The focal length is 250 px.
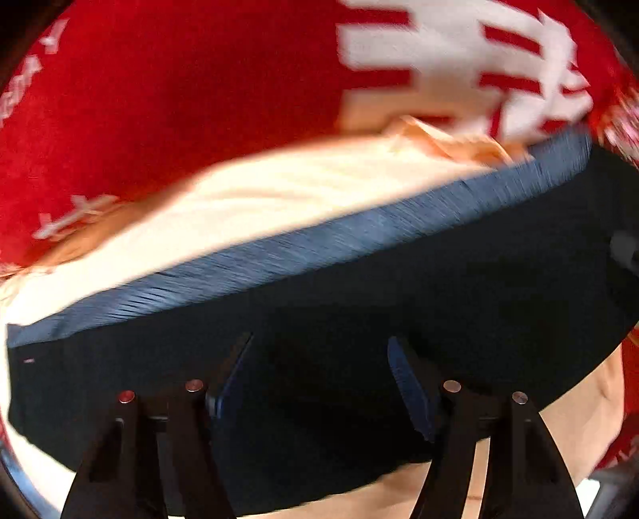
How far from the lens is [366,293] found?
154mm

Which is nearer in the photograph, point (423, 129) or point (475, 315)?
point (475, 315)

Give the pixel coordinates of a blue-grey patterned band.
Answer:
(320, 243)

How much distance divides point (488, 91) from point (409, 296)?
0.758 ft

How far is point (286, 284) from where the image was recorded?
0.161 metres

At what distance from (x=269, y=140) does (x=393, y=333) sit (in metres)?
0.181

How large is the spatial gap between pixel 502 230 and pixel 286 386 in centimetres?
20.0

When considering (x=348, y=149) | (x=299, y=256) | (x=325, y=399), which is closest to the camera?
(x=325, y=399)

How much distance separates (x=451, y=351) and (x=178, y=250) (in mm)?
235

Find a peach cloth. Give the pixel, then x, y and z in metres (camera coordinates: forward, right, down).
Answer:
[280, 191], at (0.205, -0.036, -0.070)

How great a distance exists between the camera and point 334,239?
0.558 ft

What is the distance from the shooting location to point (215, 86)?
0.422 ft

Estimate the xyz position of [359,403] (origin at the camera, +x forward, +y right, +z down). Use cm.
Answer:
(13.3, 2.3, 8.0)

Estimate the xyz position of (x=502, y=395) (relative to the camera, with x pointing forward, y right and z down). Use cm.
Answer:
(6.5, 6.7, 4.6)

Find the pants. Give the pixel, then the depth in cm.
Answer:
(399,304), 14.9 cm

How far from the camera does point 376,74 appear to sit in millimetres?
144

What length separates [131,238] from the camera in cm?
21.5

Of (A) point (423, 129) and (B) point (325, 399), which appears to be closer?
(B) point (325, 399)

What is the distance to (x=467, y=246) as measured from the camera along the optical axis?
16.0cm

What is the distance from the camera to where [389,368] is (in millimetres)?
137
